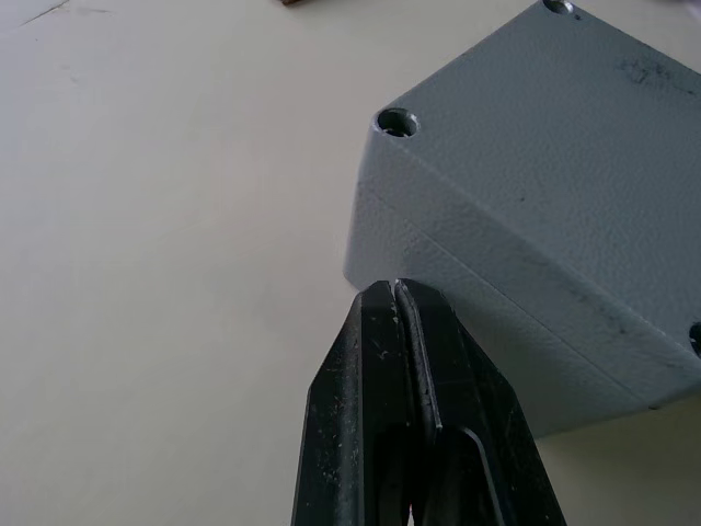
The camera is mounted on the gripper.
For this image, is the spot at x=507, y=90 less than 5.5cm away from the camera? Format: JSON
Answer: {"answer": false}
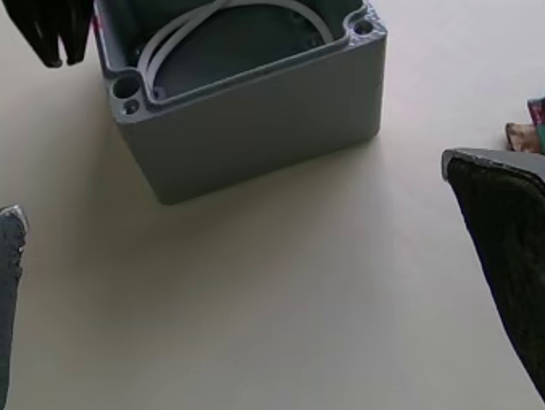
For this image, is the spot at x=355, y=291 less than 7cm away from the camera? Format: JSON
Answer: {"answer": false}
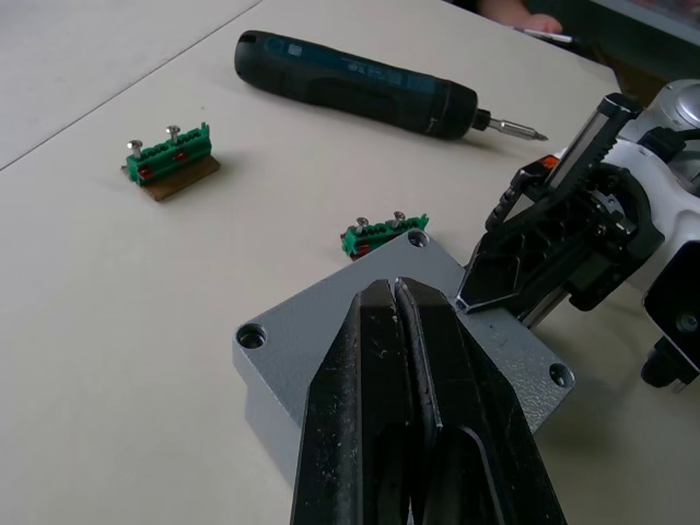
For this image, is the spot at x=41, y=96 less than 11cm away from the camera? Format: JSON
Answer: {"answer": false}
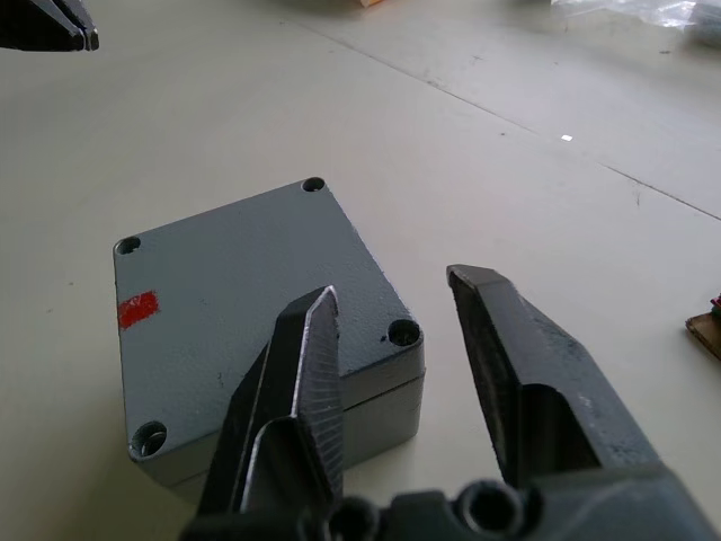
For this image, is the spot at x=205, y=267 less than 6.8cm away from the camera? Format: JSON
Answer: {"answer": false}
